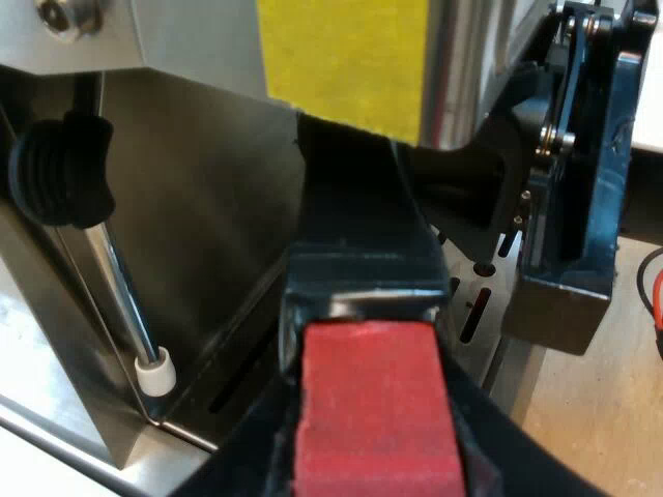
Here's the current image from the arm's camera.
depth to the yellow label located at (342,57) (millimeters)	70
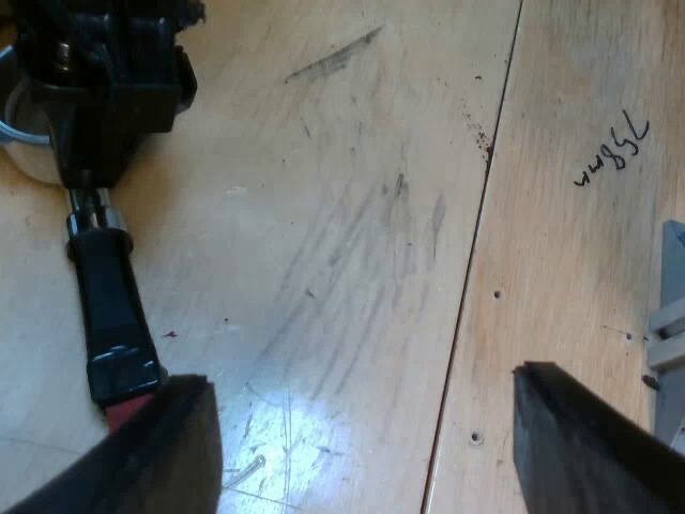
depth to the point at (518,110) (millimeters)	365
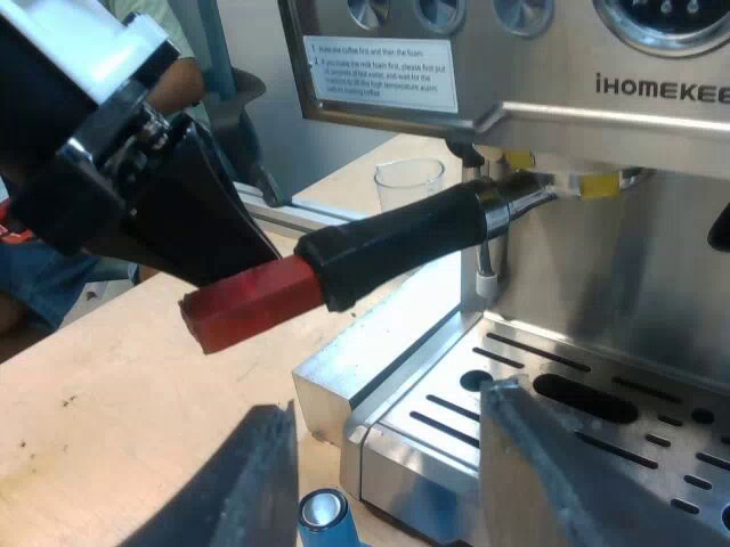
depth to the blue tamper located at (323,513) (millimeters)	319
